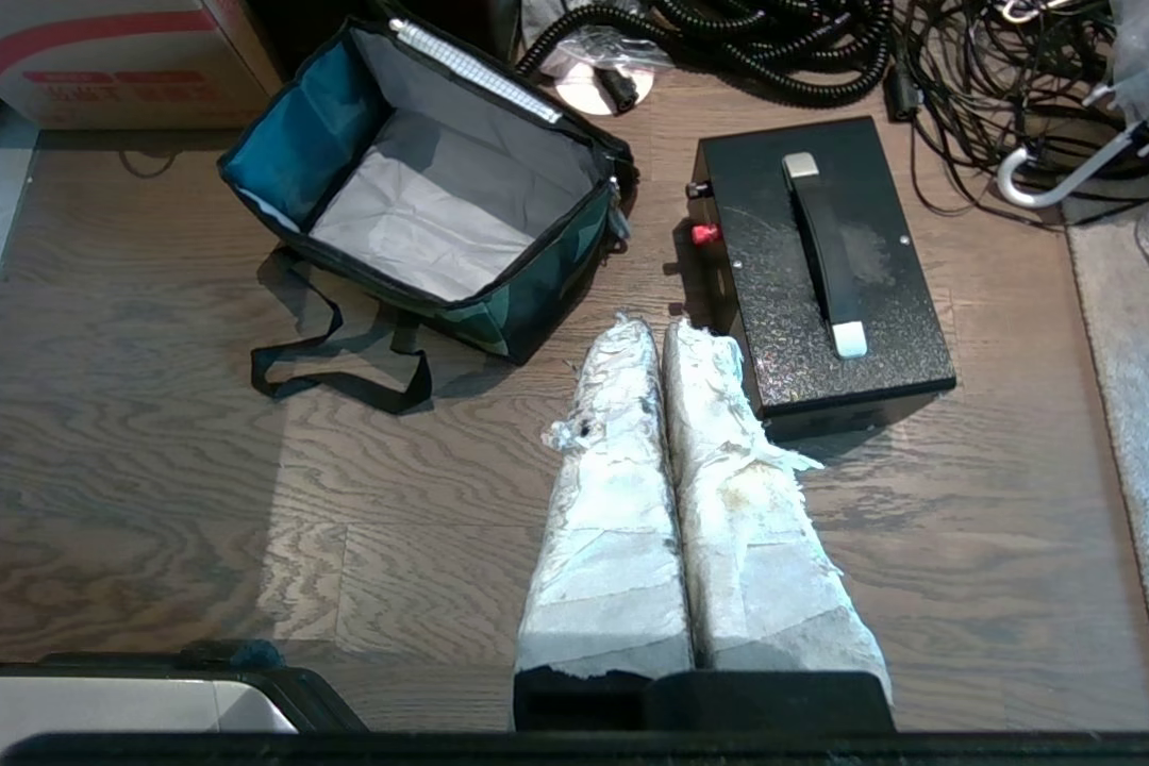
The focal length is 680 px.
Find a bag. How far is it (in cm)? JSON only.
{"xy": [432, 182], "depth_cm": 75.9}
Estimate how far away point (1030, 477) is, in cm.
65.5
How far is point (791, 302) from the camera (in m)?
0.565
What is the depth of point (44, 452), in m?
0.689
